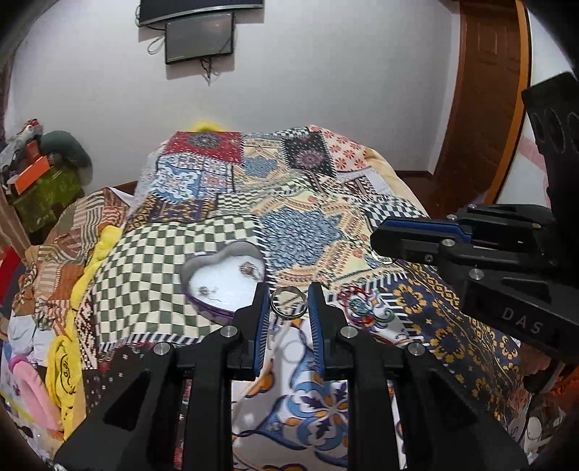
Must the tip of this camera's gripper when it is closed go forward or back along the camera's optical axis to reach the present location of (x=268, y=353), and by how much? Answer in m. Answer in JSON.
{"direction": "forward", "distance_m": 0.051}

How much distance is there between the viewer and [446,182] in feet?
5.451

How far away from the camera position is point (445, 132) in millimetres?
1557

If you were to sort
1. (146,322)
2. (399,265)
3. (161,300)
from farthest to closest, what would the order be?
(399,265) > (161,300) > (146,322)

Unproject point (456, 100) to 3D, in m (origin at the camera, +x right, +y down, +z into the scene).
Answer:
(1.490, -1.198, 1.304)

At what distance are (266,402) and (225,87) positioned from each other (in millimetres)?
1431

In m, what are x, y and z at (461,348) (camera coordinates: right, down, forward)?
(0.163, 0.110, 0.143)

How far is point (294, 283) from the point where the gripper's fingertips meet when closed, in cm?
12.5

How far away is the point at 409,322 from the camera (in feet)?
0.609

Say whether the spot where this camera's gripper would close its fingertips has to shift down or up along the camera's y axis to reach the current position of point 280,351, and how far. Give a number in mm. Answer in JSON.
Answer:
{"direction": "down", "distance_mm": 69}

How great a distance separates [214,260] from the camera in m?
0.253

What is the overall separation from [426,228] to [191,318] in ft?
0.773

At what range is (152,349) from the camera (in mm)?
62

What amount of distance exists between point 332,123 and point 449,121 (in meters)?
1.200

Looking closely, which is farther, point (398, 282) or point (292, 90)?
point (292, 90)

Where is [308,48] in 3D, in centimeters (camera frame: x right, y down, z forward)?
(11.5, -115.0, 102.9)

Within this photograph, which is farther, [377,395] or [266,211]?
[266,211]

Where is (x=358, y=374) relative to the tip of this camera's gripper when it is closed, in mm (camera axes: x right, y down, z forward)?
(21, 9, -74)

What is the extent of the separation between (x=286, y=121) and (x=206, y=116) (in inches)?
20.44

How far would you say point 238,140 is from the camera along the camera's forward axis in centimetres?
68.3

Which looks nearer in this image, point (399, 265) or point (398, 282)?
point (398, 282)

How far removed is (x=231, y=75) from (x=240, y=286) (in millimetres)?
1319

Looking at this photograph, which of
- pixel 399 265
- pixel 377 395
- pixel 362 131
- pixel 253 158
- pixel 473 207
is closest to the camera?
pixel 377 395

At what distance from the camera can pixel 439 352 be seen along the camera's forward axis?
0.150 meters

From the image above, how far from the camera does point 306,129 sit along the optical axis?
29.40 inches

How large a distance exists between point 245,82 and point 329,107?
0.591 m

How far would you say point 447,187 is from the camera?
5.453ft
